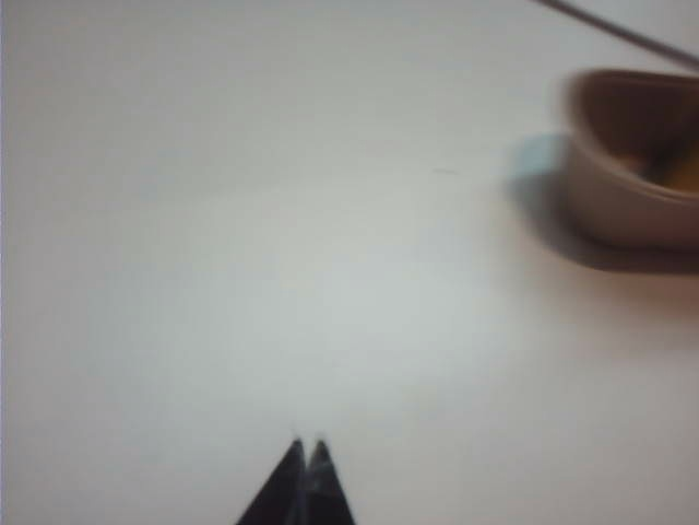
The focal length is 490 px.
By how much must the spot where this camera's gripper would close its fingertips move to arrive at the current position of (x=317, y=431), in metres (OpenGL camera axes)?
(-0.006, -0.023, -0.085)

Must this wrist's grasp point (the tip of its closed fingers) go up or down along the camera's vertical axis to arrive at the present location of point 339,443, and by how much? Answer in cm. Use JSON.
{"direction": "down", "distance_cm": 2.6}

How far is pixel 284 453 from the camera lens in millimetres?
173

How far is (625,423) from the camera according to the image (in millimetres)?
192

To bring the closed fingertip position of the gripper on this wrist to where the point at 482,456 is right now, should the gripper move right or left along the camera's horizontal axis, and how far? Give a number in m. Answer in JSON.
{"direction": "right", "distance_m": 0.054}

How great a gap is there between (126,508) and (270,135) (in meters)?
0.206

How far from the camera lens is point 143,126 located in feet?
0.949

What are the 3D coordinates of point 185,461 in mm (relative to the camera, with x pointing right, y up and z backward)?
(-59, -67, -169)

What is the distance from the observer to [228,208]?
251 millimetres

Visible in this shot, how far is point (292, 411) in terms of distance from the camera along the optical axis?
18.4cm

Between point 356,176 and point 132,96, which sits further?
point 132,96

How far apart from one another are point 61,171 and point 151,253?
7.9cm

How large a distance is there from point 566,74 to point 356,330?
11.13 inches

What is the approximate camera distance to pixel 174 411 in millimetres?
180

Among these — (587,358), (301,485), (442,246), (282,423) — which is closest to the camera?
(301,485)

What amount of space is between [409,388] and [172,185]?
0.161m

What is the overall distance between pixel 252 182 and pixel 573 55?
288mm

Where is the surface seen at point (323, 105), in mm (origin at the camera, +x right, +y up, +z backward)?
(-22, 102, -319)

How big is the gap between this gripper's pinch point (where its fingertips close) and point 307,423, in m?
0.089

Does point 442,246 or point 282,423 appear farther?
point 442,246

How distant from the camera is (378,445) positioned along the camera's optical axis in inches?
7.02

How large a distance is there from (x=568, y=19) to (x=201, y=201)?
0.374 m

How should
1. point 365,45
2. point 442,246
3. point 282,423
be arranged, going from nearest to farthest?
1. point 282,423
2. point 442,246
3. point 365,45

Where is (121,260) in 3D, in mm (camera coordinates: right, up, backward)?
(-106, 1, -223)

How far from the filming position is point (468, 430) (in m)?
0.185

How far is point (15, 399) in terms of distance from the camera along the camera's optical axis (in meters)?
0.178

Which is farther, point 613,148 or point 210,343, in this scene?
point 613,148
